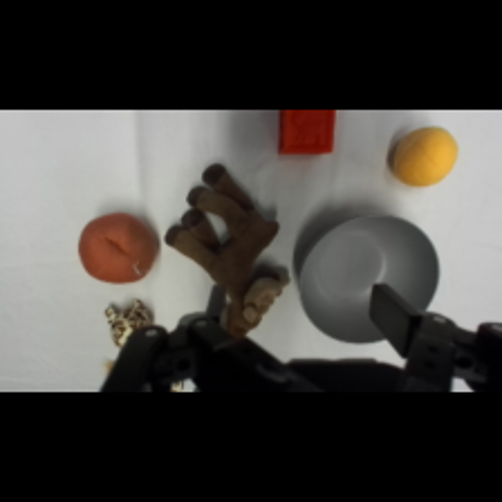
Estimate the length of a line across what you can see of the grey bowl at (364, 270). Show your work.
True span ~ 17.5 cm
Opposite edges: (310, 316), (424, 236)
Span in the image = sqrt((424 - 310)**2 + (316 - 236)**2) = 139 px
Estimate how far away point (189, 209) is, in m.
0.375
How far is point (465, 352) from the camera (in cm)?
10.3
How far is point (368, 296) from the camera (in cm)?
41.0
